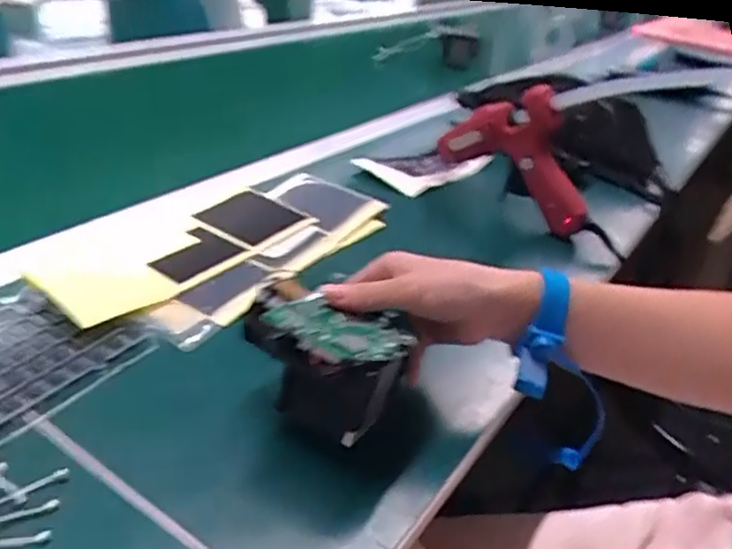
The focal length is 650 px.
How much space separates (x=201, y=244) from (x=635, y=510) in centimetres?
41.2

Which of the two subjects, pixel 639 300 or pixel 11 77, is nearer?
pixel 639 300

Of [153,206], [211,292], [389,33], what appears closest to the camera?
[211,292]

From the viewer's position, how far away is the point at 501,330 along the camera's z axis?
1.325 ft

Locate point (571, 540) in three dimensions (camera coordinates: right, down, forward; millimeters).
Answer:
(160, 207, 508)

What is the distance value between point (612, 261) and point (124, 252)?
48.2 cm

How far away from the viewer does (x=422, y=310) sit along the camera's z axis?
1.278ft

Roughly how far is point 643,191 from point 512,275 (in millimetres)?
529

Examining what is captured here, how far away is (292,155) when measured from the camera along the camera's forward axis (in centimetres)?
81.7

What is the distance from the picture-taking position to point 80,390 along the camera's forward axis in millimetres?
396

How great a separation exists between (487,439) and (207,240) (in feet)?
0.94

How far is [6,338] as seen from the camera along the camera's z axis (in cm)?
42.5

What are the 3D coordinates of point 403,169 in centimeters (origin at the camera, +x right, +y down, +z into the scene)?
(4.6, -12.7, 79.4)

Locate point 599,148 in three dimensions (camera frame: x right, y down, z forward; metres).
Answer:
(0.291, -0.157, 0.812)

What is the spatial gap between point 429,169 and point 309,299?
0.45 m

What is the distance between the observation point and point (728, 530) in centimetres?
42.3

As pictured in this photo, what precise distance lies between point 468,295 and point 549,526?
0.25m

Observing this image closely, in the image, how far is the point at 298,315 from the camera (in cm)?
35.6

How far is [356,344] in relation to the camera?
1.138 feet

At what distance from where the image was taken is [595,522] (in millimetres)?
517

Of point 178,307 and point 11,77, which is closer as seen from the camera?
point 178,307

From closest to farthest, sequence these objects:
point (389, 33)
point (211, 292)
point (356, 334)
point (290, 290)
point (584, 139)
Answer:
point (356, 334) → point (290, 290) → point (211, 292) → point (584, 139) → point (389, 33)

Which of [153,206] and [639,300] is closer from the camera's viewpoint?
[639,300]
